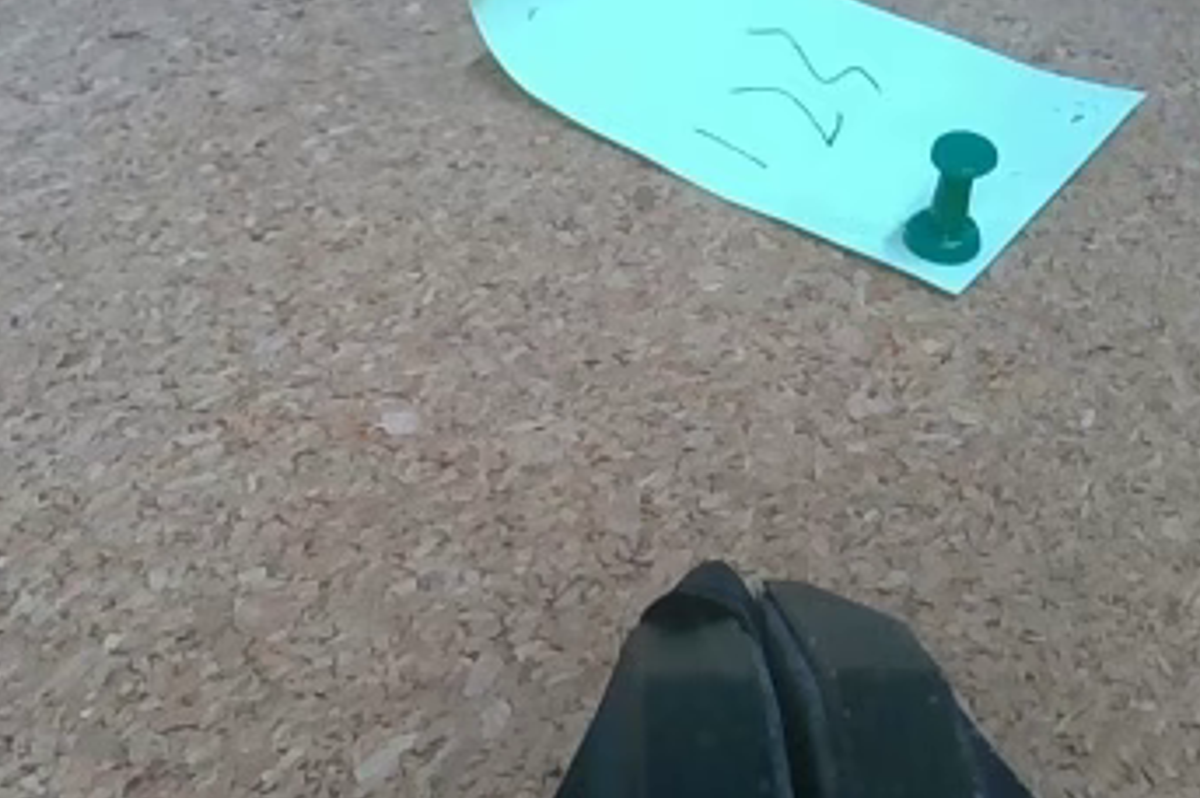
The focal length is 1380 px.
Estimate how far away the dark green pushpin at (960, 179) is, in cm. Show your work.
True size ≈ 1.4 cm
Endpoints: (934, 261), (975, 134)
Apparent size = √((975 − 934)² + (261 − 134)²) = 133 px
Depth = focal length × true size ÷ apparent size = 1380 × 1.4 ÷ 133 = 14.5 cm
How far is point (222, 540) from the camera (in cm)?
11.7
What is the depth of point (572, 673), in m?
0.11
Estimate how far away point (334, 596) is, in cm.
11.4
